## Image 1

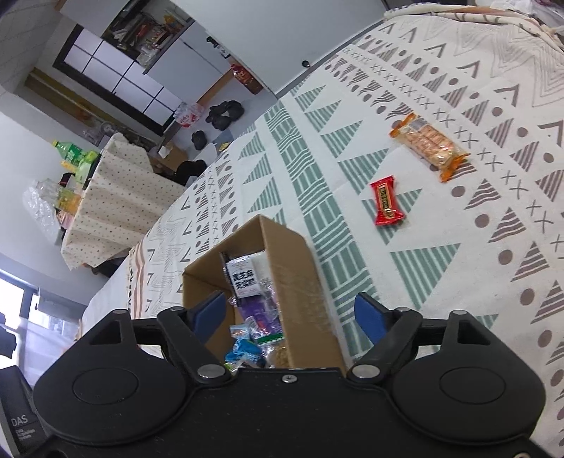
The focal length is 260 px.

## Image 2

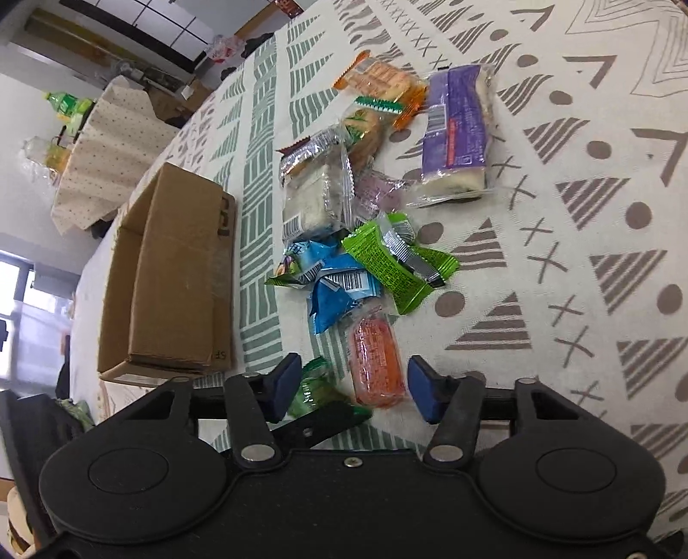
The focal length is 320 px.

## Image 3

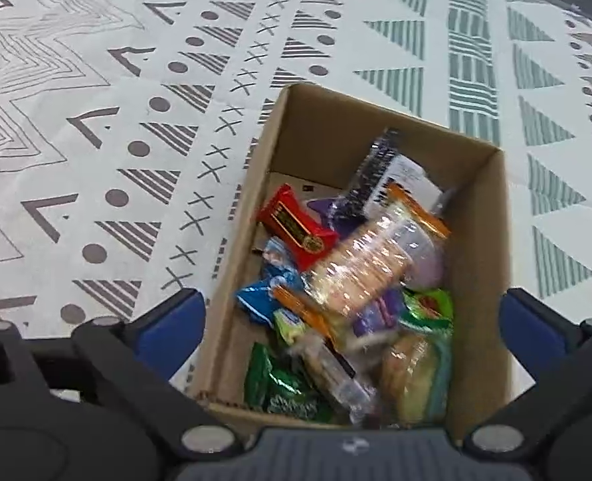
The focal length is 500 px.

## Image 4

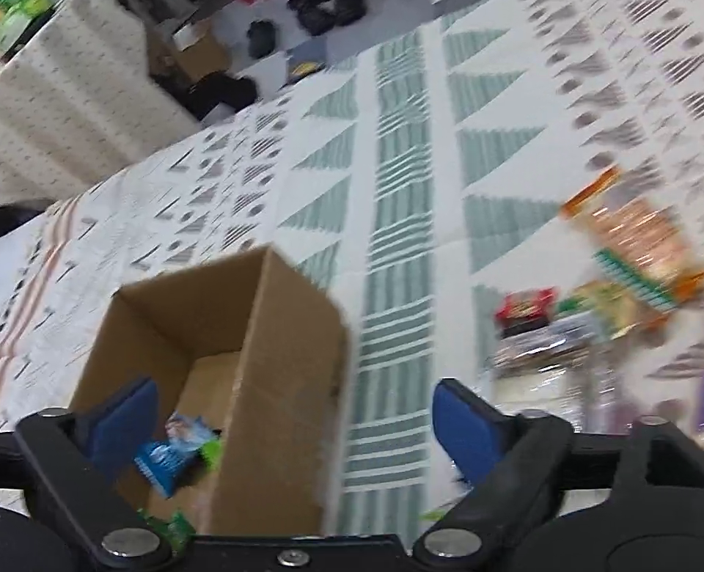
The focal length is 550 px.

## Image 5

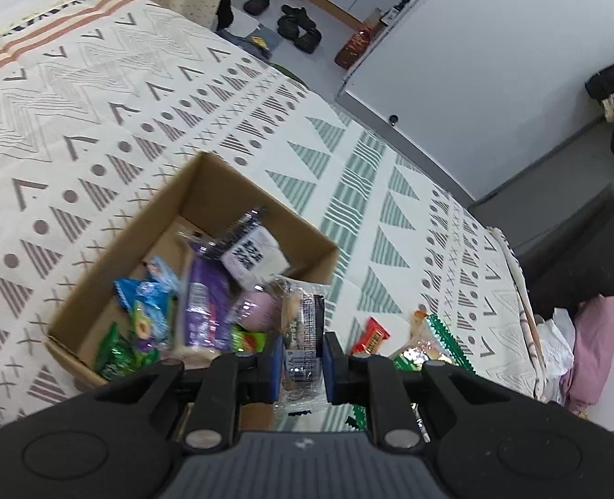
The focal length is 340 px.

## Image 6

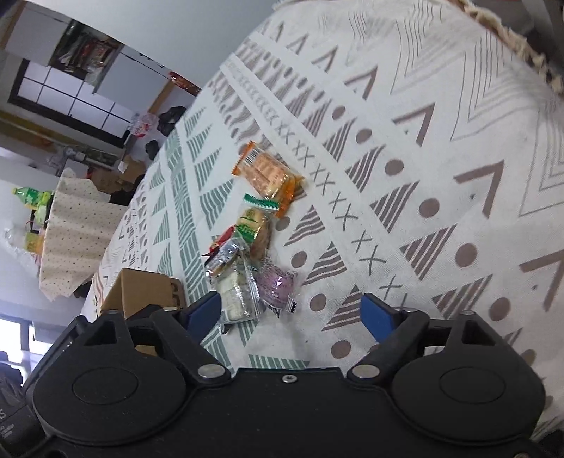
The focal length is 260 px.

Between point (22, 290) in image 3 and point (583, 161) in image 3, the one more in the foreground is point (22, 290) in image 3.
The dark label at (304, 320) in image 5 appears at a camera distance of 14 cm.
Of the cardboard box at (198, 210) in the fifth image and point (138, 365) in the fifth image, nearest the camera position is point (138, 365) in the fifth image.
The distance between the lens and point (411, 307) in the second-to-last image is 45 cm.
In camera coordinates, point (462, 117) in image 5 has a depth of 137 cm.
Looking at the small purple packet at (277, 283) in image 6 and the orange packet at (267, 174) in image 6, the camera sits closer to the small purple packet.
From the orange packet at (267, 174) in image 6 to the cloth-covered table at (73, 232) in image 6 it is 96 cm.
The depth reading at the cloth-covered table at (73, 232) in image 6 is 77 cm.
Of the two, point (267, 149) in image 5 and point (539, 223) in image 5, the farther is point (539, 223) in image 5.
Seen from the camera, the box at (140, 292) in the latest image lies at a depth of 29 cm.
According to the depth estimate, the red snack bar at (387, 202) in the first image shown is 28 cm from the camera.
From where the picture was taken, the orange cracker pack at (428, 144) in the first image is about 26 cm away.
